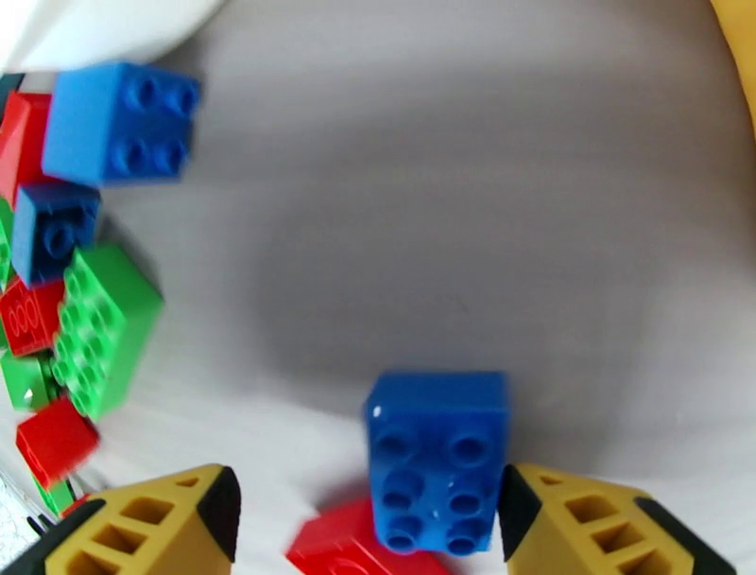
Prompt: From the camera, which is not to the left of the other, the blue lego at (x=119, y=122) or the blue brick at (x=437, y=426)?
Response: the blue brick

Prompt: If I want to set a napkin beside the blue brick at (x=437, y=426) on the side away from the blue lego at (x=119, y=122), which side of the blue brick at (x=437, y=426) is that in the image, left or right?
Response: right

